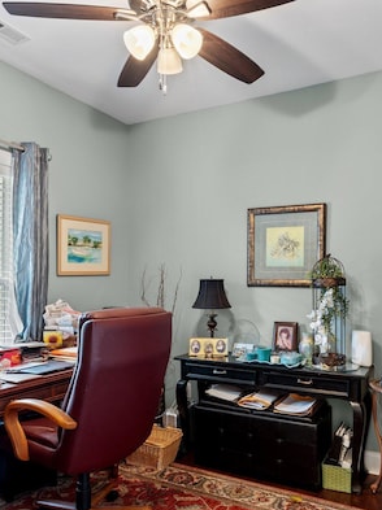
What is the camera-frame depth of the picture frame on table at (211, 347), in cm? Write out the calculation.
Edges: (188, 347), (228, 347)
Actual span across the view ≈ 31.4 cm
Span in pixels = 228 − 188 = 40 px
Focal length ≈ 420 px
Depth = focal length × actual span ÷ span in pixels = 420 × 31.4 ÷ 40 = 329.7 cm
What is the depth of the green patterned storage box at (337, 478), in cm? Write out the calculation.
Edges: (321, 478), (352, 478)
Actual span across the view ≈ 19.4 cm
Span in pixels = 352 − 321 = 31 px
Depth = focal length × actual span ÷ span in pixels = 420 × 19.4 ÷ 31 = 262.8 cm
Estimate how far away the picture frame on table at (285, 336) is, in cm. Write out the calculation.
Edges: (285, 321), (285, 351)
Actual span across the view ≈ 23.2 cm
Span in pixels = 351 − 321 = 30 px
Depth = focal length × actual span ÷ span in pixels = 420 × 23.2 ÷ 30 = 324.8 cm
